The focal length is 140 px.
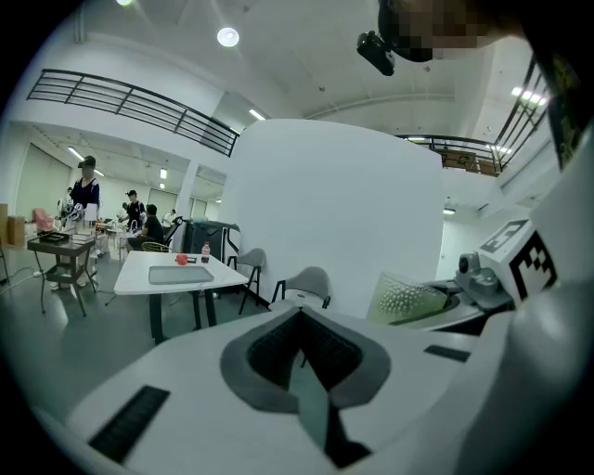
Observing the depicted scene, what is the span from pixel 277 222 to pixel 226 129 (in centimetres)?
325.9

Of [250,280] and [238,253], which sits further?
[238,253]

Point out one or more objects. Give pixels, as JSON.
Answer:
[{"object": "cup", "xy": [407, 296]}]

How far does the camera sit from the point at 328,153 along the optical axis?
60.81 inches

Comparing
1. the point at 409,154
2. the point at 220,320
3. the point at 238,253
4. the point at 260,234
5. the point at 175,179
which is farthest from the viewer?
the point at 175,179

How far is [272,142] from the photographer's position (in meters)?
2.21

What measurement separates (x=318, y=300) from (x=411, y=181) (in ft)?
4.91

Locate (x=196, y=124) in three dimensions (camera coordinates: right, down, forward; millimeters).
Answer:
(-2446, -2751, 2381)

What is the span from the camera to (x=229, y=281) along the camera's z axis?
0.74 meters

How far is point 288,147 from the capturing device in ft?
6.42

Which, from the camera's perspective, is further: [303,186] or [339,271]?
[303,186]

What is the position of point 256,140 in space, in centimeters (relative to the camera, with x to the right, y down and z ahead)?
(-86.2, -206.3, 253.9)

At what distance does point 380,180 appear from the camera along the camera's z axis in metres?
1.19

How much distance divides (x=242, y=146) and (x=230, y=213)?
1.72m

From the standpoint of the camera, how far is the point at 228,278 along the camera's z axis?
77.9 cm

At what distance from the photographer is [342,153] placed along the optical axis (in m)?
1.43

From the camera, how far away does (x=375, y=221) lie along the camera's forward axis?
3.922 feet

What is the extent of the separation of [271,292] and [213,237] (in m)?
1.10
